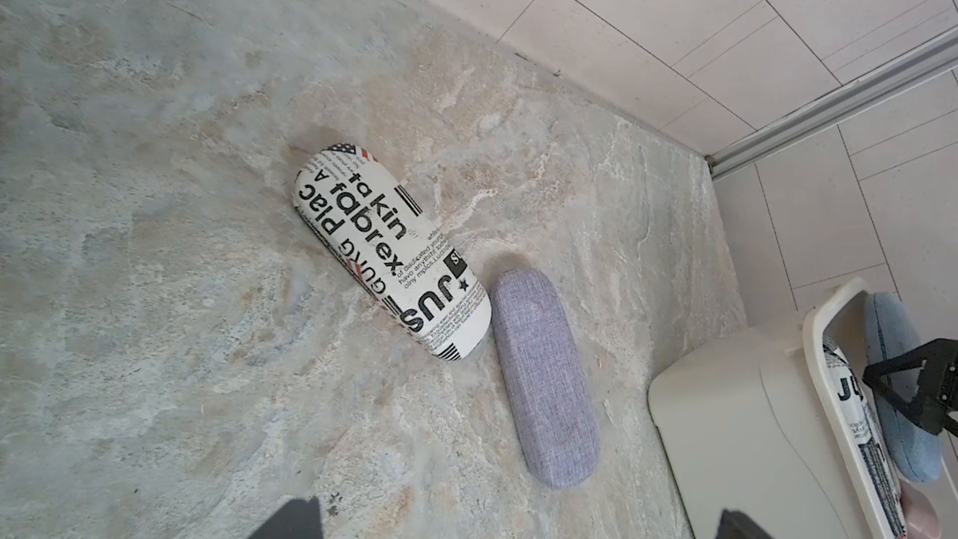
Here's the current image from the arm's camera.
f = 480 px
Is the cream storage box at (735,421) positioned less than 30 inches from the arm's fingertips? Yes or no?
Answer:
yes
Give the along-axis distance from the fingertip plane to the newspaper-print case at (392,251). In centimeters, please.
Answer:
approx. 20.9 centimeters
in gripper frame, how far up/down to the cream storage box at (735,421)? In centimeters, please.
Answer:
21.7 centimeters down
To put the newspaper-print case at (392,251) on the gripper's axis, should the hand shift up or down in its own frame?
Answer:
down
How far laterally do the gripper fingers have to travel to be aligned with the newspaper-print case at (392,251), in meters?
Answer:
0.083 meters to the left
